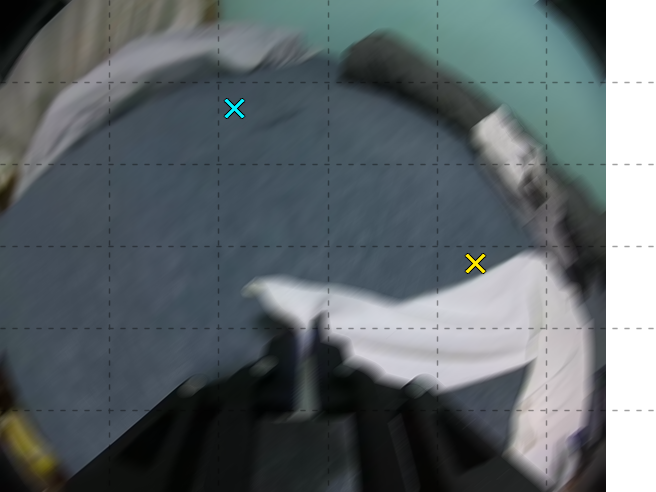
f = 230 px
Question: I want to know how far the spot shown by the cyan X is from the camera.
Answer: 14.9 in

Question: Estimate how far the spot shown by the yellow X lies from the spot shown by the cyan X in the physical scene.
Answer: 19.9 in

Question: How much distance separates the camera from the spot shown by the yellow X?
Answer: 10.9 in

